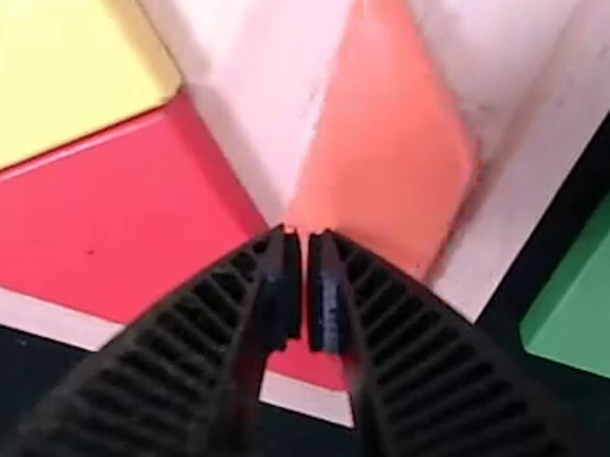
closest to cam between the spot at pixel x=2, y=283 and the spot at pixel x=411, y=456?
Answer:
The spot at pixel x=411, y=456
Need depth of the spot at pixel x=137, y=404 from the camera. Roughly is fine.
Answer:
0.09 metres
What's the depth to the spot at pixel x=281, y=286? Roughly is fine.
Answer:
0.12 metres
How much distance separates the camera from the spot at pixel x=583, y=395? Roughly is fine.
Answer:
0.17 metres
How far back from the lens is the spot at pixel x=238, y=286? Roughly is fine.
Answer:
0.12 metres
please estimate depth for the spot at pixel x=116, y=49
Roughly is fine.
Answer:
0.13 metres
For the log: distance between the spot at pixel x=2, y=283 and the spot at pixel x=281, y=286? Roughly is fine.
Answer:
0.07 metres
